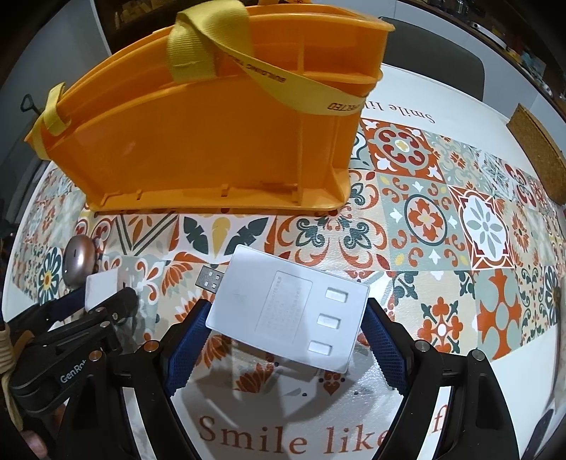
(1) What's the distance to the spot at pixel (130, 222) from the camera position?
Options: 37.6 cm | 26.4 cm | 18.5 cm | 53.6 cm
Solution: 18.5 cm
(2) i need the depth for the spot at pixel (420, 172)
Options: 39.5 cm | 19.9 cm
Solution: 19.9 cm
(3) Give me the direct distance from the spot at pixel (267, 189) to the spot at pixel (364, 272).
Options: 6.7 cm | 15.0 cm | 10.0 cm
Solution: 10.0 cm
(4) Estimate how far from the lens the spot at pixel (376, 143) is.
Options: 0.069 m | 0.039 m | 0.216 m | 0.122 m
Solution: 0.216 m
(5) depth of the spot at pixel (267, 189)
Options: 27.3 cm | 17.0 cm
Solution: 17.0 cm
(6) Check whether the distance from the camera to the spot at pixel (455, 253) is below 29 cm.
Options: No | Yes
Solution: Yes
